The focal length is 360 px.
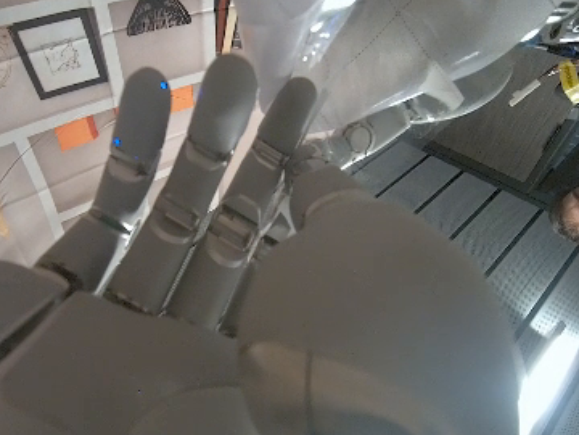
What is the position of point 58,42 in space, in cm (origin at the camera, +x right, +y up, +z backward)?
(-32.5, 22.8, -46.4)

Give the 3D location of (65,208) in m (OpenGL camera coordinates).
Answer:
(-0.407, 0.015, -0.587)

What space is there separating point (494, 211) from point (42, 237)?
6.961 feet

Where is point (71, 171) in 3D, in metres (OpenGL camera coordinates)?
(-0.376, 0.074, -0.563)

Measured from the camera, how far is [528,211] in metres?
2.119

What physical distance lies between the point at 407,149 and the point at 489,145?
1.406 ft

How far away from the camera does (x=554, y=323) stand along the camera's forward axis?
1.731 meters

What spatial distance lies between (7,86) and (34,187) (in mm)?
155

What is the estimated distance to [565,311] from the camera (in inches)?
69.87

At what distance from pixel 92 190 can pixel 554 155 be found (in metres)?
2.126

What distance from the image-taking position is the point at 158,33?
562mm

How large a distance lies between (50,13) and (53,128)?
0.149 metres

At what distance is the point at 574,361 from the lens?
162.5 centimetres

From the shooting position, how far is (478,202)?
212.9 cm

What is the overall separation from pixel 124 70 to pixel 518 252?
1.988 metres

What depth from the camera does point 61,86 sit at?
1.613ft

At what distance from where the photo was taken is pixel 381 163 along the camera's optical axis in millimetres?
2319

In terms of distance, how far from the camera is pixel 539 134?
2171 millimetres
